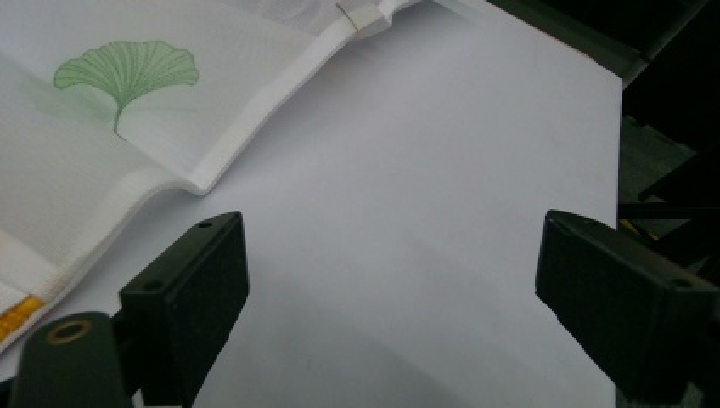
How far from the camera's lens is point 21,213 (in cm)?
11.4

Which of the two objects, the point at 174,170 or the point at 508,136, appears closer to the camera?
the point at 174,170

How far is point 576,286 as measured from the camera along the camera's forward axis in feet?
0.26

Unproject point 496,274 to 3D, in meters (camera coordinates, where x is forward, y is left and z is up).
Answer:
(0.165, -0.062, -0.032)

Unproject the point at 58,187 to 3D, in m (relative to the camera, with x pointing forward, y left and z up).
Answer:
(0.121, 0.099, 0.005)

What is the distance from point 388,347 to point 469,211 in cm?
8.5

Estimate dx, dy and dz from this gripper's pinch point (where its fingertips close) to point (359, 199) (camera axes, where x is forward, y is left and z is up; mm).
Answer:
(54, 9, 8)

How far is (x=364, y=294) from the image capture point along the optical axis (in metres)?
0.14

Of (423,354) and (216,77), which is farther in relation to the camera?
(216,77)

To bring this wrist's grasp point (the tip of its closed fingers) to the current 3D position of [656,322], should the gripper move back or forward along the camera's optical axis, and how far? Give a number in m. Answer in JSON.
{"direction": "back", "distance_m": 0.050}

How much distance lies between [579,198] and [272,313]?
7.56 inches

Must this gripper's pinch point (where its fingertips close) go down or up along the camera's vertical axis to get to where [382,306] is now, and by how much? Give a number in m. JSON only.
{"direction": "down", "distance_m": 0.032}

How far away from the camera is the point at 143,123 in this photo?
0.15 meters

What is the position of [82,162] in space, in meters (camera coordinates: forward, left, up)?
(0.129, 0.097, 0.014)

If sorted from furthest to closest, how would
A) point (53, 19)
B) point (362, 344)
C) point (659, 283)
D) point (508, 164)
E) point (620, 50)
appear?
point (620, 50) → point (508, 164) → point (53, 19) → point (362, 344) → point (659, 283)

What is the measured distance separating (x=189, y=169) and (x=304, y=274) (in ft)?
0.20

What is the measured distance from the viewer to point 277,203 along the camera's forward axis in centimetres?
15.2

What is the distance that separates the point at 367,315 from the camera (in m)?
0.14

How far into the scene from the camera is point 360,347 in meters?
0.13

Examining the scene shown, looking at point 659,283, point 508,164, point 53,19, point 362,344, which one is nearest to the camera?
point 659,283

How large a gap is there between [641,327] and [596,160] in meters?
0.23

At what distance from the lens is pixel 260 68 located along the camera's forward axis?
0.546ft

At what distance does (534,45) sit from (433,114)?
0.20 metres

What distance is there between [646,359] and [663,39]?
1887 mm

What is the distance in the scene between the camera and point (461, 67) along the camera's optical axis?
0.28 meters

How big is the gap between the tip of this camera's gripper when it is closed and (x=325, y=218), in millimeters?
49

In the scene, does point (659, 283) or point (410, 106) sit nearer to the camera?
point (659, 283)
